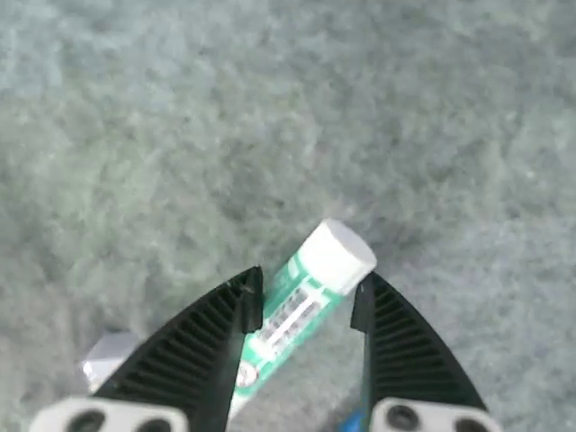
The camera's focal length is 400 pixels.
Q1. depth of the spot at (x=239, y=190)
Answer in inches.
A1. ~5.0 inches

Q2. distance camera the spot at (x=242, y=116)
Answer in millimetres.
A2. ~124 millimetres

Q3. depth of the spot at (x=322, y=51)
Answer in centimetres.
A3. ~11.4 centimetres

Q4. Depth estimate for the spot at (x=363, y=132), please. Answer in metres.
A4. ~0.117 metres

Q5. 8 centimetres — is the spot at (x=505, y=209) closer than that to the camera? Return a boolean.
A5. False

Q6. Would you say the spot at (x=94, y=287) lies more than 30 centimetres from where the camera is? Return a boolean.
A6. False

